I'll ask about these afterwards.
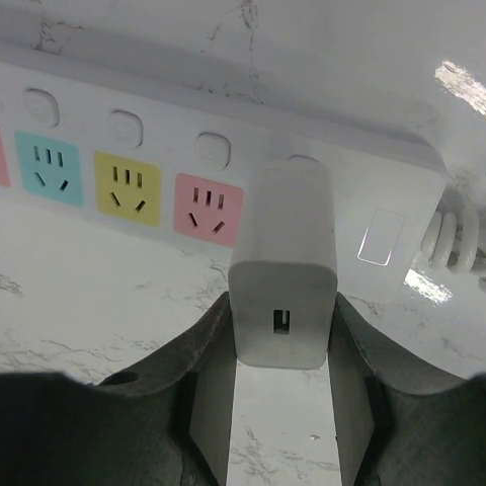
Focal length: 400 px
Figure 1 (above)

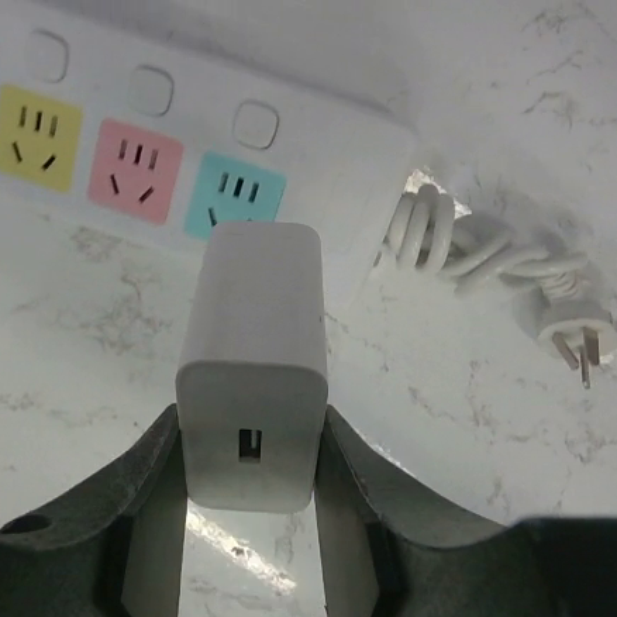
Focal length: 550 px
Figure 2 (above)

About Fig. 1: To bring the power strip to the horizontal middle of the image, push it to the right.
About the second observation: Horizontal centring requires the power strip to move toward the right.
